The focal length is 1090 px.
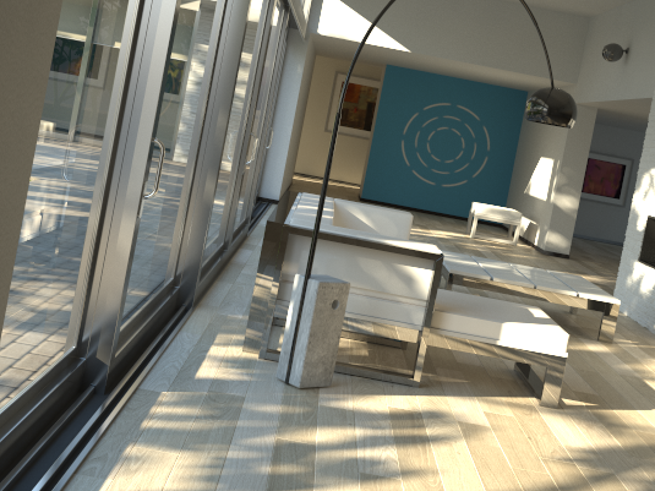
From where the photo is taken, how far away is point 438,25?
44.0 feet

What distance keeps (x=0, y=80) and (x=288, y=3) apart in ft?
25.4

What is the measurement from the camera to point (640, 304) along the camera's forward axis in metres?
8.95

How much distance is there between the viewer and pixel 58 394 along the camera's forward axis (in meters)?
3.81

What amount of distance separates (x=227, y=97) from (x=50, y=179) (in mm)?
2764

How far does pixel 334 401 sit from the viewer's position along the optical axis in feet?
15.4

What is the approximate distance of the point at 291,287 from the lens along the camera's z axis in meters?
5.24

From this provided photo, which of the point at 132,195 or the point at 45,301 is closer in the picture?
the point at 45,301

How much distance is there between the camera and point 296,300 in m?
4.79

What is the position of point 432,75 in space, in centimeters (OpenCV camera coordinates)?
(166, -268, 1690)

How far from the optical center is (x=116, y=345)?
14.1 ft

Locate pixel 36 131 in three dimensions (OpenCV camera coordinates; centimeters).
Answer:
(-57, -23, 215)

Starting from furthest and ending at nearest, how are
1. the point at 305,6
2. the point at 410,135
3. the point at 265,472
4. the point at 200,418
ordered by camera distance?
the point at 410,135 > the point at 305,6 > the point at 200,418 > the point at 265,472

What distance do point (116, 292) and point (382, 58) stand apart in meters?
11.9

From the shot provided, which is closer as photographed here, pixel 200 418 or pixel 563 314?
pixel 200 418

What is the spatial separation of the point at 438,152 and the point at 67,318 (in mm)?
13492

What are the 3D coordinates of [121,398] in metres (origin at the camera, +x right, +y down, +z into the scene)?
(-0.76, 0.56, 4.11)

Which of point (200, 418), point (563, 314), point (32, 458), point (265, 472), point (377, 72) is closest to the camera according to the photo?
point (32, 458)

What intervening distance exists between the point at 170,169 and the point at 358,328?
117 cm

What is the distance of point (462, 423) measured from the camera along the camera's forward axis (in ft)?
15.5

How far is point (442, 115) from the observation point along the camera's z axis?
17.0m

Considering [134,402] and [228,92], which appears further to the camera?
[228,92]

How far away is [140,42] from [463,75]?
40.6ft
